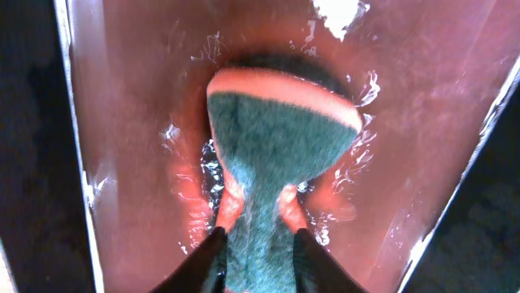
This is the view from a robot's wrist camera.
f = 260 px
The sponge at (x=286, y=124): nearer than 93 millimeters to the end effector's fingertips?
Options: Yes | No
Yes
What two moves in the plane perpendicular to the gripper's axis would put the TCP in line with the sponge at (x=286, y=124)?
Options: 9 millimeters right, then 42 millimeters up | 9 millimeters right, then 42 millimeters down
9 millimeters right, then 42 millimeters up
